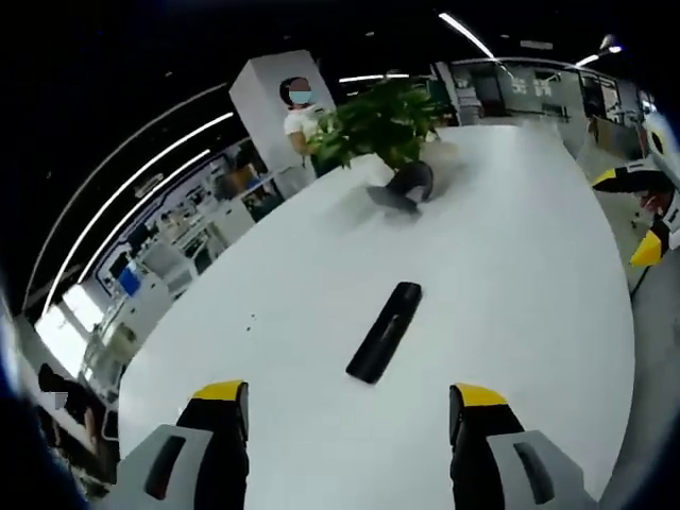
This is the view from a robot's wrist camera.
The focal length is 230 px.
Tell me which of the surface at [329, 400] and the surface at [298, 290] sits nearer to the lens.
The surface at [329, 400]

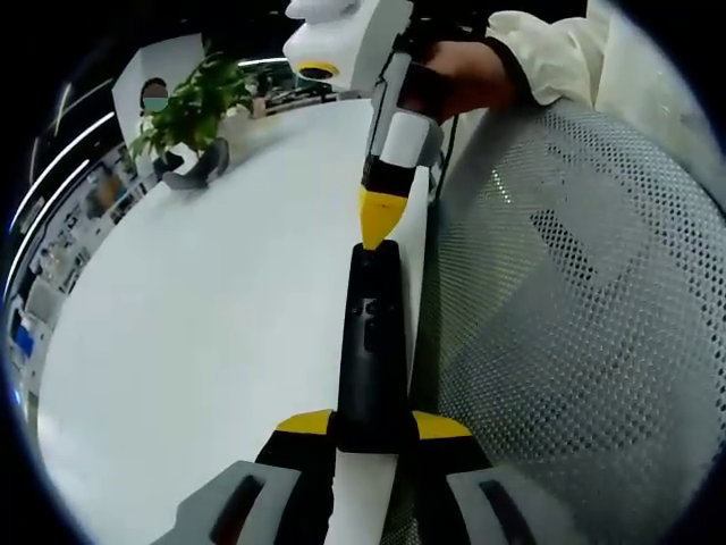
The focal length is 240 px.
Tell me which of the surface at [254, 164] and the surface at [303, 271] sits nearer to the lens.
The surface at [303, 271]

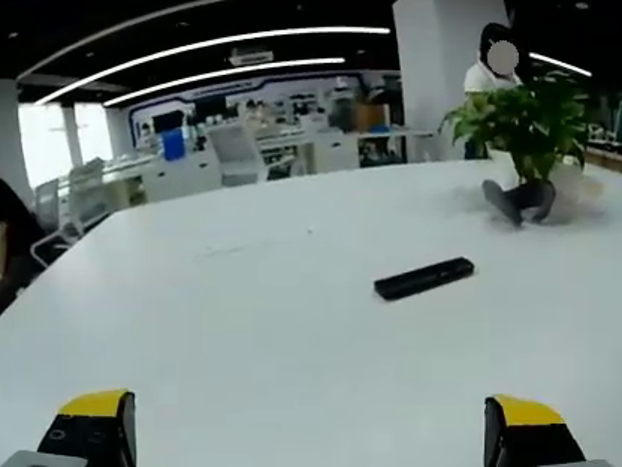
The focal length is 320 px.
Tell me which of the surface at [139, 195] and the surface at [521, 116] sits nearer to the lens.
The surface at [521, 116]

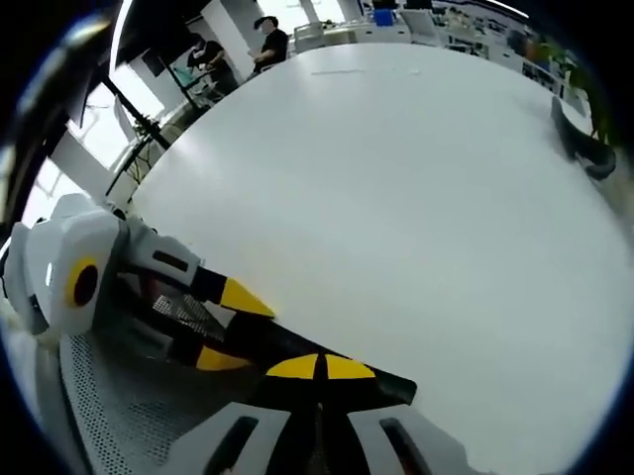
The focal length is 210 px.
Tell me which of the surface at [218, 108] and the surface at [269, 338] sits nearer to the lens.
The surface at [269, 338]

